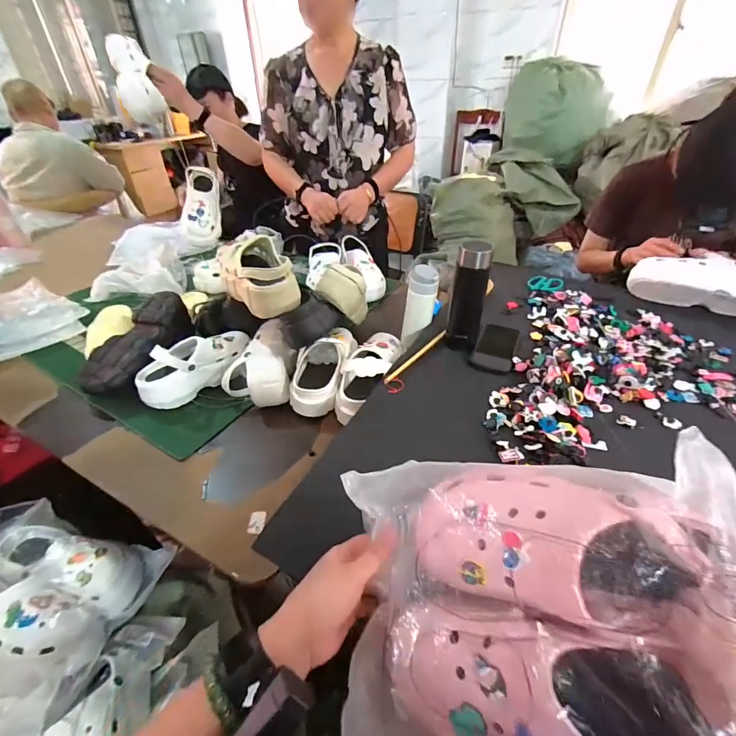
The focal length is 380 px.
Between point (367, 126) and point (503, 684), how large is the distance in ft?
4.10

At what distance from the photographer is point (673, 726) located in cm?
20.3

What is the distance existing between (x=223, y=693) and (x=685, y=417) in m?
0.71

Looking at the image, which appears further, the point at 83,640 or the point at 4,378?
the point at 4,378

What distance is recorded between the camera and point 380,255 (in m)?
1.33

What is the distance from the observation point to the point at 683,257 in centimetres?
83.3

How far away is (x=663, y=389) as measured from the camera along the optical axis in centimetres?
66.5

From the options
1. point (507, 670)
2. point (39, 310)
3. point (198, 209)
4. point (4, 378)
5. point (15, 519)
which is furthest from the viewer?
point (198, 209)

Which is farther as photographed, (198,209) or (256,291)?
(198,209)

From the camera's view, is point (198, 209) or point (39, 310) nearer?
point (39, 310)

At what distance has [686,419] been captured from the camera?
599mm

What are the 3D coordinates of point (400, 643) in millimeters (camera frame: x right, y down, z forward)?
(27, 224, 306)

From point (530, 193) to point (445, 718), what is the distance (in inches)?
96.18

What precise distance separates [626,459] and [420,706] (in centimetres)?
43.9

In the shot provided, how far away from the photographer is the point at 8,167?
159.6 centimetres

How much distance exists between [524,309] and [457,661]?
75.5 cm

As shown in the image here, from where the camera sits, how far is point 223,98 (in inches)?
55.45

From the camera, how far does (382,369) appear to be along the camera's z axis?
2.385 ft

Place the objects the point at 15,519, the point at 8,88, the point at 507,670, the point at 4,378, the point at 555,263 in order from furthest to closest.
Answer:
the point at 555,263, the point at 8,88, the point at 4,378, the point at 15,519, the point at 507,670

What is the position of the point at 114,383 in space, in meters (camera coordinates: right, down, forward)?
(-0.513, 0.031, 0.763)

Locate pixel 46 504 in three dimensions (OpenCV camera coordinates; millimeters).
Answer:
(-669, 283, 782)

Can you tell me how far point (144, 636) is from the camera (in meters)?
0.67

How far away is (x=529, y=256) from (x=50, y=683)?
2.58m
